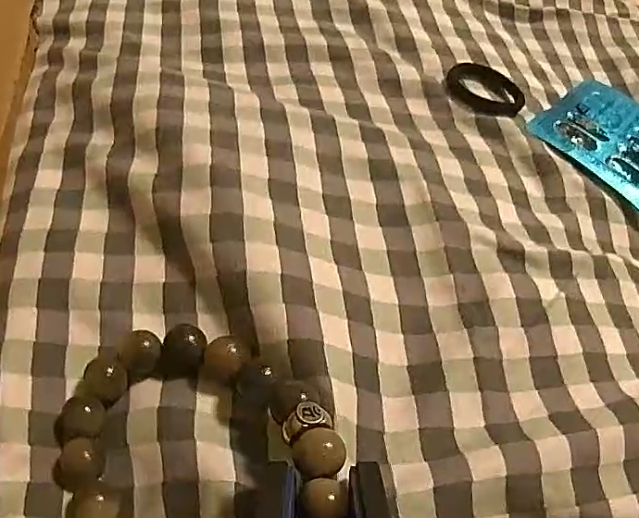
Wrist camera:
Is pixel <344, 414> farther from the camera than pixel <224, 158>, or is it the other way around? Answer in a sentence.
=> Depth comparison of pixel <344, 414> and pixel <224, 158>: the farther is pixel <224, 158>.
Depth to pixel <371, 30>, please. Use cm. Answer in a sentence.
=> Along the camera's viewing axis, pixel <371, 30> is 25.2 cm out.
Depth to pixel <408, 378>, please. Use cm. Answer in a sentence.
=> From the viewpoint of this photo, pixel <408, 378> is 14.4 cm away.
What distance is pixel <270, 451> from the camera at in cm? Answer in a sentence.
=> The distance from the camera to pixel <270, 451> is 12.6 cm.
Looking at this photo, what's the depth of pixel <224, 365> in cm? Answer in a sentence.
=> The camera sees pixel <224, 365> at a depth of 13.5 cm.
Measure the straight-line distance from pixel <371, 30> to pixel <224, 158>. Use cm. Answer in a sentence.
=> The estimated distance from pixel <224, 158> to pixel <371, 30> is 11.6 cm.
What's the straight distance from pixel <270, 451> over to pixel <224, 365> in cm? Answer in a sentence.
=> In the real scene, pixel <270, 451> and pixel <224, 365> are separated by 2.4 cm, point to point.
Could you work out the distance between pixel <344, 414> and pixel <408, 378> in cm? Tell me briefly.
=> Straight-line distance, pixel <344, 414> to pixel <408, 378>: 2.1 cm.
